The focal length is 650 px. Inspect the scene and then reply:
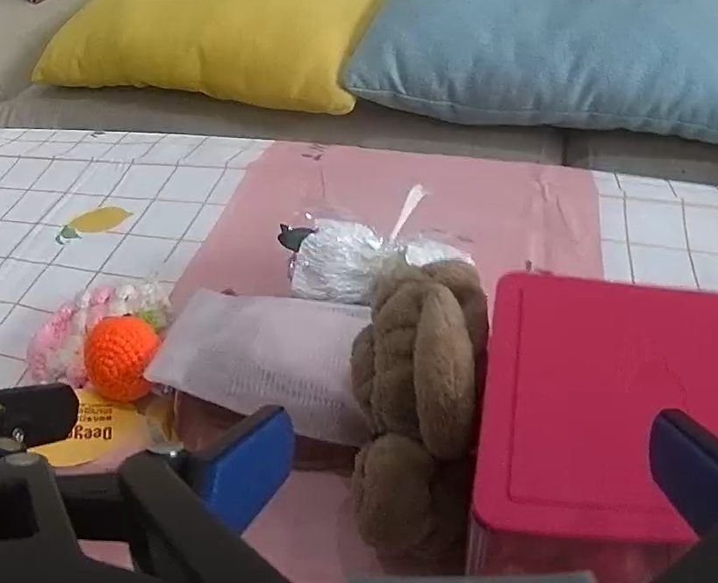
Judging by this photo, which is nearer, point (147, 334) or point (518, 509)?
point (518, 509)

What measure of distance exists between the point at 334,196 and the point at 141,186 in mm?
180

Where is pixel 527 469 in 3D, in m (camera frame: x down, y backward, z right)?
(0.055, -0.191, 0.050)

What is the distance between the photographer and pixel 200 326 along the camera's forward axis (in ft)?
1.111

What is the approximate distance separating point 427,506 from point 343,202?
0.320 m

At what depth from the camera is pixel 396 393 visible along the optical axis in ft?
0.850

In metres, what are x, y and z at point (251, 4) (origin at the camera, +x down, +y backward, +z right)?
(-0.298, -0.645, -0.122)

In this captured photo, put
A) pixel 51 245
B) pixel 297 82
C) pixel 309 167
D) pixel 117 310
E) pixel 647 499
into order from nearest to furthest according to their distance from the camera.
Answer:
pixel 647 499 < pixel 117 310 < pixel 51 245 < pixel 309 167 < pixel 297 82

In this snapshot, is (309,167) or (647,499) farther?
(309,167)

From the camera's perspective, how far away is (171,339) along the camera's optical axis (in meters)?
0.326

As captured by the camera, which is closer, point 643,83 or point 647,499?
point 647,499

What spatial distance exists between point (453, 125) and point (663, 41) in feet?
0.739

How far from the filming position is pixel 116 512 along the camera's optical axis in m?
0.088

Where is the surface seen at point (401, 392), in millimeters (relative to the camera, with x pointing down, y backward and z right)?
(40, -258, 16)

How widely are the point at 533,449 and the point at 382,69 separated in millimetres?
481

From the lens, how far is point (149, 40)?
0.662 metres

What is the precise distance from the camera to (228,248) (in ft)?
1.599

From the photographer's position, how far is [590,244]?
1.529 feet

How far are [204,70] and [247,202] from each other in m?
0.206

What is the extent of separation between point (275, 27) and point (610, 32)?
0.333 m

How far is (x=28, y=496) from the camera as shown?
0.080m

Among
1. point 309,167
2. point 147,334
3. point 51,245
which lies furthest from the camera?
point 309,167

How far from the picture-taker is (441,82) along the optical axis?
1.940ft
